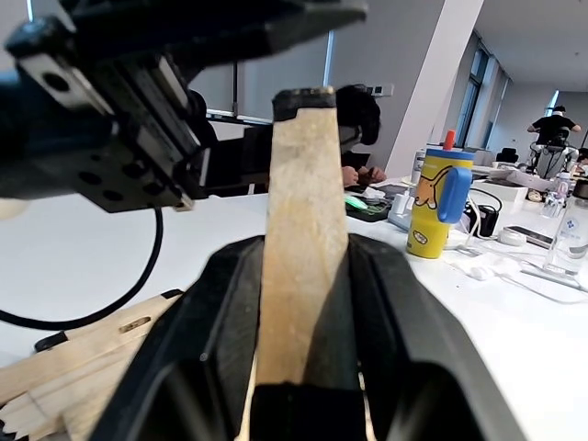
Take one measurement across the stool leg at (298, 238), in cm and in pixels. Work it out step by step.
Physical span ≈ 2.6 cm
Opposite edges: (265, 238), (347, 238)
Apparent span = 347 − 265 = 82 px
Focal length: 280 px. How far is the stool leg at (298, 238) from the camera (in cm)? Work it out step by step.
Distance = focal length × physical span ÷ apparent span = 280 × 2.6 ÷ 82 = 8.9 cm
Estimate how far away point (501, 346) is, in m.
0.32
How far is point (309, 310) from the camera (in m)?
0.08
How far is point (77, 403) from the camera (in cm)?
19.0
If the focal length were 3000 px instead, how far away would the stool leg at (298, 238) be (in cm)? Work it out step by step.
Distance = focal length × physical span ÷ apparent span = 3000 × 2.6 ÷ 82 = 95.1 cm
